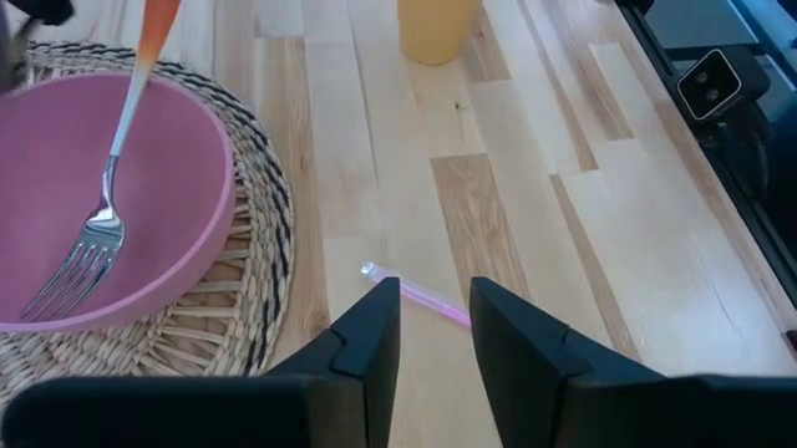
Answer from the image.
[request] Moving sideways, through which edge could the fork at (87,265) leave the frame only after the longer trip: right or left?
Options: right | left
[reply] right
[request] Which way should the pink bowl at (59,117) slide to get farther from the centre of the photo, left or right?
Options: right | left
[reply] left
